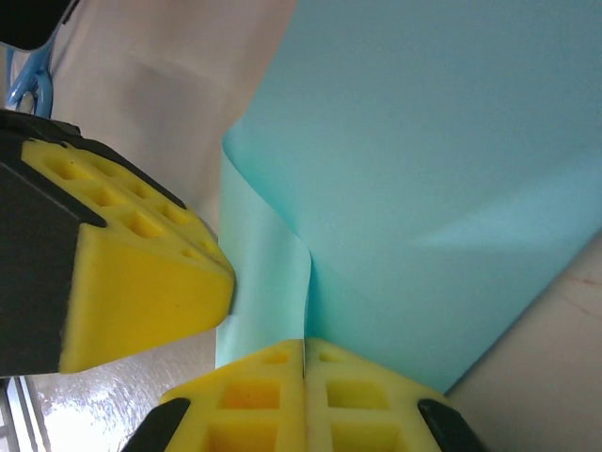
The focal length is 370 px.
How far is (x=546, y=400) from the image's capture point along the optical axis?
6.4 centimetres

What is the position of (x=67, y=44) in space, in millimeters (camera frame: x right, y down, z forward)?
(-161, -125, 253)

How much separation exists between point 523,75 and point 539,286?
4.0 cm

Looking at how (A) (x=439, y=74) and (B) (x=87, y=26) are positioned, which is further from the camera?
(B) (x=87, y=26)

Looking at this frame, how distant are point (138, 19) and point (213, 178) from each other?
0.368 feet

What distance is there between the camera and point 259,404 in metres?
0.073

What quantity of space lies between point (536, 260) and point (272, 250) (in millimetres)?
65

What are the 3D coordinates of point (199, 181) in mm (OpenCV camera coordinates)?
(-37, -17, 138)

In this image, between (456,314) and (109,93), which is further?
(109,93)

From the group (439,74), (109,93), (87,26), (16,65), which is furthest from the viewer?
(16,65)

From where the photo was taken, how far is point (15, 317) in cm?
8.0

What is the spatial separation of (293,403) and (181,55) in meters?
0.145

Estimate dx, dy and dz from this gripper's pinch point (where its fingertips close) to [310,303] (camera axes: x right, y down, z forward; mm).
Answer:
(2, -13, 6)

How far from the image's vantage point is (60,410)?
210 mm

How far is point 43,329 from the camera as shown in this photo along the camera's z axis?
8.0 centimetres

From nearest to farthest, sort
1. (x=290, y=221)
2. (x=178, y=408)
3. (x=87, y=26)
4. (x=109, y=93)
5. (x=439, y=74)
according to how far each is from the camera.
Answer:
(x=178, y=408) → (x=439, y=74) → (x=290, y=221) → (x=109, y=93) → (x=87, y=26)

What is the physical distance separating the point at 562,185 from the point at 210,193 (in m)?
0.104

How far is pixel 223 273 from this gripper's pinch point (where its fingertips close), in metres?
0.031

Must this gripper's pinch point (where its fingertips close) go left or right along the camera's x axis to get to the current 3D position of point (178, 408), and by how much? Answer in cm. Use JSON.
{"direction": "left", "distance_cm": 2.1}

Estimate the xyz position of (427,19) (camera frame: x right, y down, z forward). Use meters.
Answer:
(0.030, -0.048, 0.084)

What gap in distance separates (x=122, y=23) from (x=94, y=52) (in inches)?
1.45

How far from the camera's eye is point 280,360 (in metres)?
0.081

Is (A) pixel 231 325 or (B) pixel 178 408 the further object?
(A) pixel 231 325

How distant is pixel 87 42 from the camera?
229mm

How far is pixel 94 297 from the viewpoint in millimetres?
79

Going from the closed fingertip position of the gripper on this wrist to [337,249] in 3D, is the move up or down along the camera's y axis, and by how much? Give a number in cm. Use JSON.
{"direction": "up", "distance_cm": 2.8}

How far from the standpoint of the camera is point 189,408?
0.061 meters
